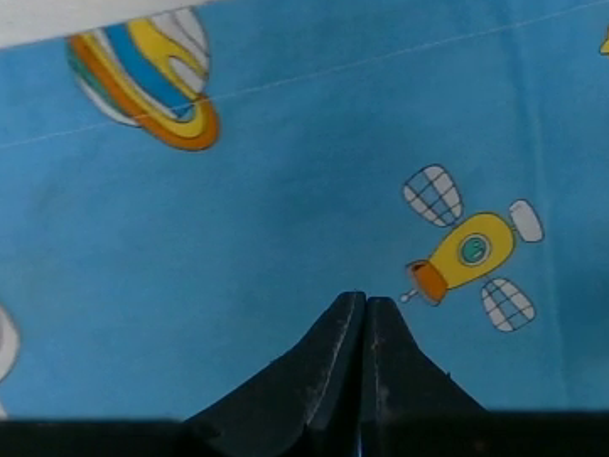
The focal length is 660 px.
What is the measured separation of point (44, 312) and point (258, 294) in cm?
6.6

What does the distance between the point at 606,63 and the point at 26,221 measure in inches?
7.26

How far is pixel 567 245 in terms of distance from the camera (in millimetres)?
221

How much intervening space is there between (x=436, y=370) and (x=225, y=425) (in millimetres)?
34

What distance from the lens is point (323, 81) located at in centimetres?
19.6

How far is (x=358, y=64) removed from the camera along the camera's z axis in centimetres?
19.5

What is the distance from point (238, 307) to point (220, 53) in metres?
0.082

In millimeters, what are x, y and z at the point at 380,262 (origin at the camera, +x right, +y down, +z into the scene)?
(26, 11, 219)

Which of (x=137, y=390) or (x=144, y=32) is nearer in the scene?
(x=144, y=32)

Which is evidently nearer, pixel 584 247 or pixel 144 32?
pixel 144 32

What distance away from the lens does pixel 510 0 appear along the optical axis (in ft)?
0.622

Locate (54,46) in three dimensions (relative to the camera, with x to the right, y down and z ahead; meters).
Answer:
(-0.067, -0.049, 0.189)

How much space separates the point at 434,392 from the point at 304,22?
13.1cm

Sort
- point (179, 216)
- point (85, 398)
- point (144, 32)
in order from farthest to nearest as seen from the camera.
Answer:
1. point (85, 398)
2. point (179, 216)
3. point (144, 32)

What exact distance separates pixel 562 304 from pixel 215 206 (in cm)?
12.7

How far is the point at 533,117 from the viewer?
20.3cm

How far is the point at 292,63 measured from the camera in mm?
193

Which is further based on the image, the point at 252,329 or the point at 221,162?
the point at 252,329

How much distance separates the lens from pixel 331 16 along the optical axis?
189 mm

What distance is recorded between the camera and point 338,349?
0.106 metres

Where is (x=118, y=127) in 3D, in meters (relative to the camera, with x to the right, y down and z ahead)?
(-0.053, -0.029, 0.198)

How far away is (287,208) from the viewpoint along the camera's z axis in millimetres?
210

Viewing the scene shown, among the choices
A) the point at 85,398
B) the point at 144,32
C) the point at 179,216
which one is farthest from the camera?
the point at 85,398
